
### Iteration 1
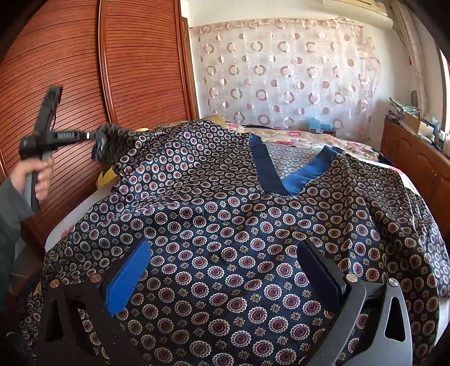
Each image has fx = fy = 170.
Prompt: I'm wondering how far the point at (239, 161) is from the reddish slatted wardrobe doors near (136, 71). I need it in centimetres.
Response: 95.4 centimetres or so.

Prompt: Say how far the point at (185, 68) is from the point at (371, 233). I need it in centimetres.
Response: ~151.7 centimetres

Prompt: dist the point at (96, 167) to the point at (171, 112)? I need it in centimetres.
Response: They're about 69.1 centimetres apart.

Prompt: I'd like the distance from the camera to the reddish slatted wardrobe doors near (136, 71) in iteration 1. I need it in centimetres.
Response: 76.8 centimetres or so.

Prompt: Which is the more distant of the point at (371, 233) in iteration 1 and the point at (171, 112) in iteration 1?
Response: The point at (171, 112) in iteration 1 is more distant.


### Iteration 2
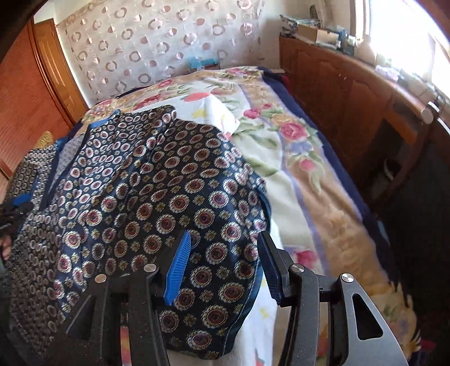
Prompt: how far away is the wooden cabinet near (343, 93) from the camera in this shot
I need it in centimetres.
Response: Roughly 80.2 centimetres.

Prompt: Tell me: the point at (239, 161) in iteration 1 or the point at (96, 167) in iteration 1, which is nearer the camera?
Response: The point at (239, 161) in iteration 1 sits closer.

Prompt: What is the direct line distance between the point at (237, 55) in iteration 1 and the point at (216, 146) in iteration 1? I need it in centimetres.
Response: Somewhere around 190.9 centimetres.


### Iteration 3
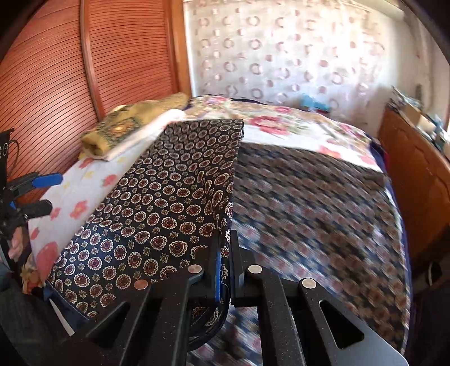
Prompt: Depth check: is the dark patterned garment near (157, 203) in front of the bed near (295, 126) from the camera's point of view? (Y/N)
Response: Y

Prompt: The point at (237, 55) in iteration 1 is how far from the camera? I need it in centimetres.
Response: The point at (237, 55) in iteration 1 sits about 162.2 centimetres away.

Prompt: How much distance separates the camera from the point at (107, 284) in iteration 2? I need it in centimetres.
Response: That's 5.9 centimetres.

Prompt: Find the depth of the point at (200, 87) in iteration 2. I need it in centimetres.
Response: It's 82.4 centimetres away.

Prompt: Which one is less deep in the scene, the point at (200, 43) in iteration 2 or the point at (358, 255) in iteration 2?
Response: Going with the point at (358, 255) in iteration 2.

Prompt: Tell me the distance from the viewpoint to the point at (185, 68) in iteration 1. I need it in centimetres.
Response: 112.8 centimetres or so.

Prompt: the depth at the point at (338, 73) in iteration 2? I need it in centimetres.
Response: Estimated at 76.4 centimetres.

